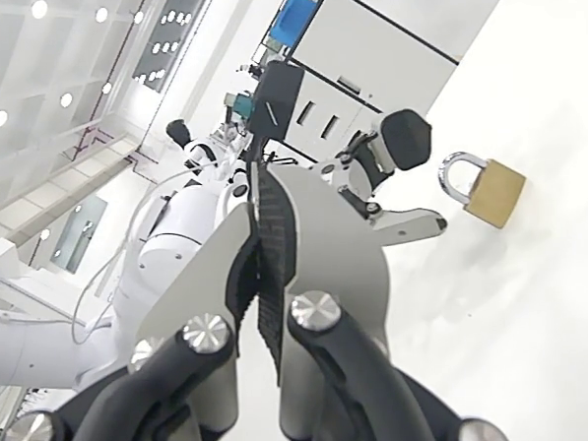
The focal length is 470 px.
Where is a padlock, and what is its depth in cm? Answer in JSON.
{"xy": [493, 192], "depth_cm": 35.3}
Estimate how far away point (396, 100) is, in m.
2.26
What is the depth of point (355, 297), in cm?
9.8
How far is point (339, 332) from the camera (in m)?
0.09
